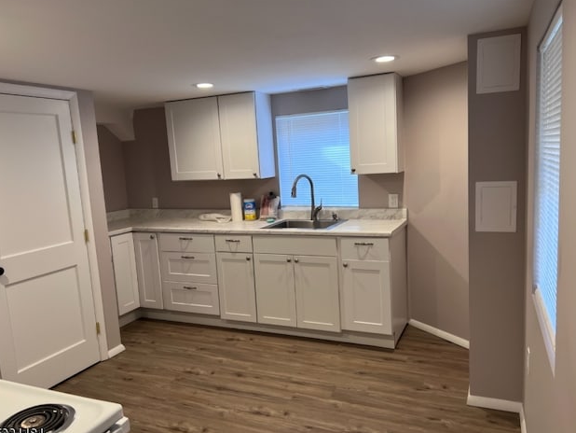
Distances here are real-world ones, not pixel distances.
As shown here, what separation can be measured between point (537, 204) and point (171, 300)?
3270 mm

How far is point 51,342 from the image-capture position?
3.10 meters

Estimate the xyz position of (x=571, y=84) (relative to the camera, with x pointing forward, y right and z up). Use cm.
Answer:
(111, 72, 34)

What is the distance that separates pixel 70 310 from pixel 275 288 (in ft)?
5.17

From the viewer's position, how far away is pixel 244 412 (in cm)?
269

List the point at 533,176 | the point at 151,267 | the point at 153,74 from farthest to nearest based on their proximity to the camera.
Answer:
the point at 151,267, the point at 153,74, the point at 533,176

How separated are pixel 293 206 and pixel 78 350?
218 centimetres

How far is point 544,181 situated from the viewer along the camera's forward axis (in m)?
1.77

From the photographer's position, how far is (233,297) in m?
3.89

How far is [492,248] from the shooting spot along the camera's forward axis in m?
2.44

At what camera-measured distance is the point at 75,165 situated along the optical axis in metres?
3.26

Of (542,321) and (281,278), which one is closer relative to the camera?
(542,321)

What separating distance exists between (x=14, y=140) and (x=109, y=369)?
5.88 feet

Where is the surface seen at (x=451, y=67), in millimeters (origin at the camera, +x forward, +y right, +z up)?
(3228, 1214, 1103)

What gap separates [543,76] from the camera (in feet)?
6.07

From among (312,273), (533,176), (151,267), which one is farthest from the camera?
(151,267)

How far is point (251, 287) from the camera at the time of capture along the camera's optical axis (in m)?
3.79

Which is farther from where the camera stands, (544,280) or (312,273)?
(312,273)

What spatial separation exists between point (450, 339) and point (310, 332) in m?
1.12

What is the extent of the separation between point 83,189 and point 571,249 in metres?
3.20

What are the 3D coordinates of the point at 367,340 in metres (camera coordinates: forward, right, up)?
(3.47, 0.64, -0.99)

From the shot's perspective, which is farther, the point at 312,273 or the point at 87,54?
the point at 312,273

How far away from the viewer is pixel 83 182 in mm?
3314
